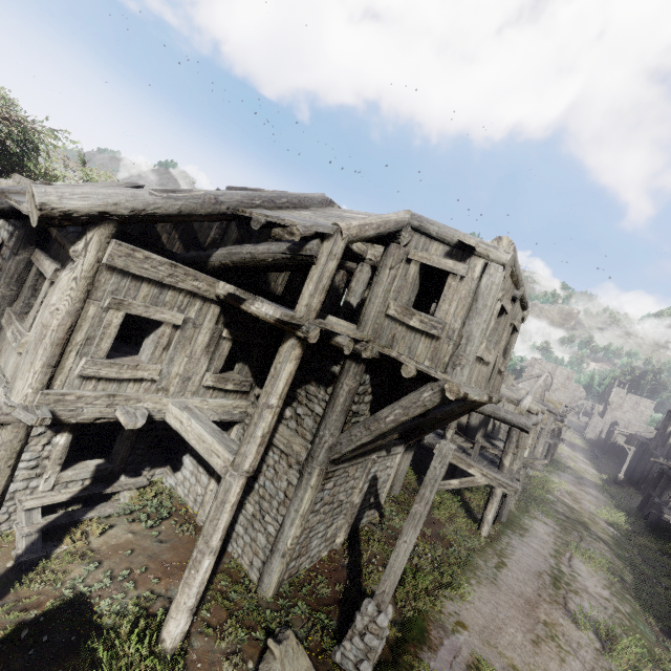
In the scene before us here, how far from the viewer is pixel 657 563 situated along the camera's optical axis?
1772 cm

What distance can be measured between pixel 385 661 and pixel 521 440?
1131 centimetres

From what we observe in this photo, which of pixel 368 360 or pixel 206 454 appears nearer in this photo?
pixel 206 454

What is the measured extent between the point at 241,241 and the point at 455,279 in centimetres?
856

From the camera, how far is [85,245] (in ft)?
16.8

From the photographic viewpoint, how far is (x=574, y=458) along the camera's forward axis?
44625 millimetres

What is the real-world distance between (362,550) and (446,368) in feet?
22.1

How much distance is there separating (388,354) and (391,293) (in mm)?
1406

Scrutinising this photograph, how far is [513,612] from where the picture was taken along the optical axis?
9.30 metres

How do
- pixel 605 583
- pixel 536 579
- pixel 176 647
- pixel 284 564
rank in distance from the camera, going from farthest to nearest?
1. pixel 605 583
2. pixel 536 579
3. pixel 284 564
4. pixel 176 647

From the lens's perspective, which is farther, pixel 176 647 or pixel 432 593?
pixel 432 593

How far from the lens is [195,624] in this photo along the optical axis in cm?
659

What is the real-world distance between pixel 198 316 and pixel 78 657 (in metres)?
5.84

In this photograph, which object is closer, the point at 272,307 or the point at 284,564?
the point at 272,307

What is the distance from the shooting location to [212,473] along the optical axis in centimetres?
910

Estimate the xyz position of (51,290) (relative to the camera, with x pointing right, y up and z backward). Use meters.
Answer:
(-4.64, 0.73, -5.48)

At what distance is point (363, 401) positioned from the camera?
8398 mm

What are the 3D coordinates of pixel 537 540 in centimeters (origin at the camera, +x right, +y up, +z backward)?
(848, -861, -1409)

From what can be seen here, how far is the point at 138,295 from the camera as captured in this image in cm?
598

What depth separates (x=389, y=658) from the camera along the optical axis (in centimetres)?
707

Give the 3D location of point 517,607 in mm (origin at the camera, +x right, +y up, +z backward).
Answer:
(5197, -7774, -9586)

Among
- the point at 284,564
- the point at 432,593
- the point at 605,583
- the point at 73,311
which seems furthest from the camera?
the point at 605,583

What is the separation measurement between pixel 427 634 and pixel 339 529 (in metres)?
3.04
